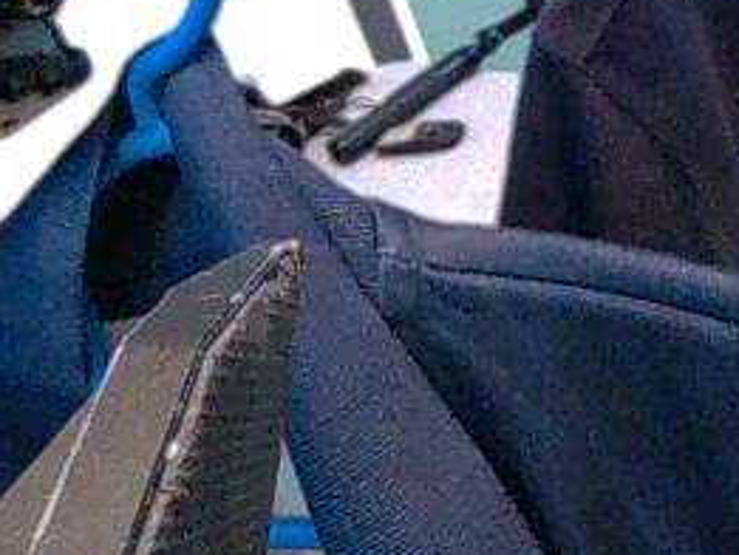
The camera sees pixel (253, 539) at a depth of 3.7 inches.
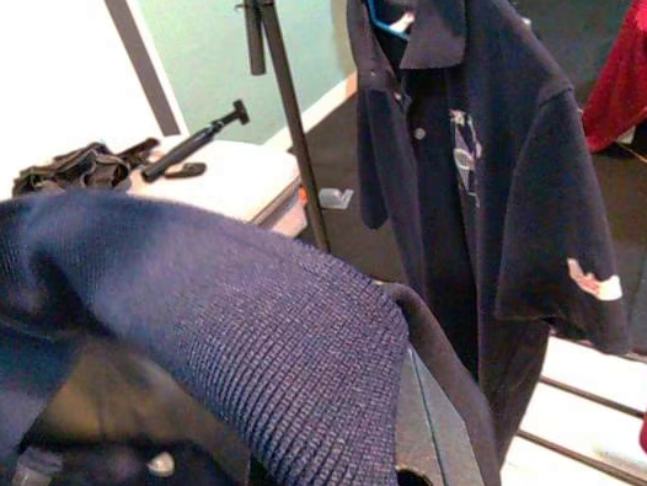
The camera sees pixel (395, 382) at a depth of 2.9 inches.
